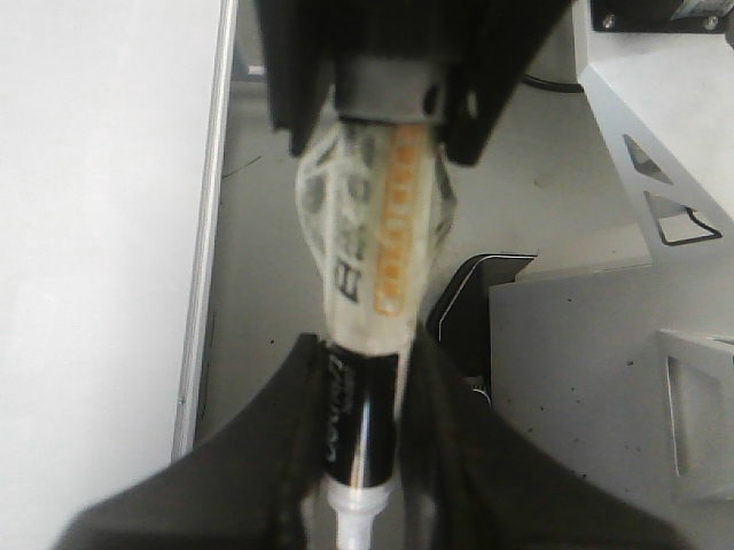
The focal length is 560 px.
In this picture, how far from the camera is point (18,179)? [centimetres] Maybe 32.1 cm.
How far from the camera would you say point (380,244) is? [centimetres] Roughly 8.9 cm.
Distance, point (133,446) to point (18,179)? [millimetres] approx 181 mm
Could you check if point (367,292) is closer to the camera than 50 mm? nope
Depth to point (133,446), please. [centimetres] About 36.9 cm.
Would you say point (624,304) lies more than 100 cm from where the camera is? nope
